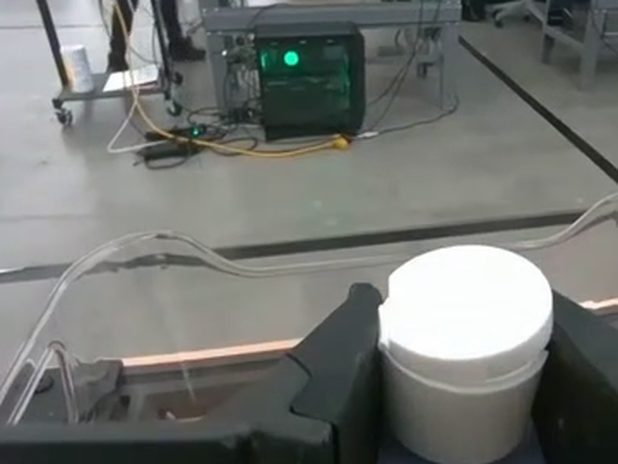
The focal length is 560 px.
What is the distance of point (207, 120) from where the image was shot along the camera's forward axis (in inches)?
120.43

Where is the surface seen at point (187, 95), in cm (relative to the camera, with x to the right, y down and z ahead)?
(-67.9, -78.8, 331.5)

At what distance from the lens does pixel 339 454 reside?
6.2 centimetres

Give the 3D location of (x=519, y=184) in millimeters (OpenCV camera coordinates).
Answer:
(867, -198, 2180)

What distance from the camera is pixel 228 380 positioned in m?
0.283

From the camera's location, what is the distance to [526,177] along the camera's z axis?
7.271 feet

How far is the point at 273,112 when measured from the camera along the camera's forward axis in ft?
9.070

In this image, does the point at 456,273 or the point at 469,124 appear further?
the point at 469,124

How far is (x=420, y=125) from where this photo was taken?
2778mm

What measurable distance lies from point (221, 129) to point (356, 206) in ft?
3.580

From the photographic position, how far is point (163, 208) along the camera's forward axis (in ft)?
7.600

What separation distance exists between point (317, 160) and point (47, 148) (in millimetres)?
1342

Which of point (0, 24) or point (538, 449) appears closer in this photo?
point (538, 449)

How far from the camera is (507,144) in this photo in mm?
2491

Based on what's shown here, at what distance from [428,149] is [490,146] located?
29.1 cm

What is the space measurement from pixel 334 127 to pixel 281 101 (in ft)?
0.941

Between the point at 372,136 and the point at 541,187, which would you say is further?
the point at 372,136

